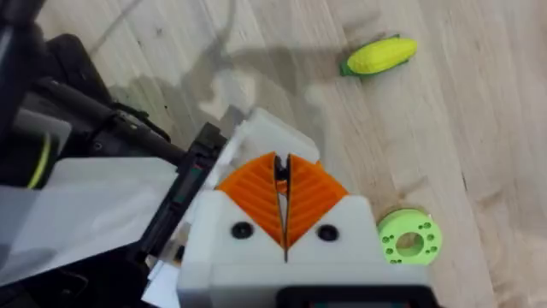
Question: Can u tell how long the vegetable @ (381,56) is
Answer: 9.1 centimetres.

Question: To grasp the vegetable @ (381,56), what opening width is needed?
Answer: 3.6 centimetres.

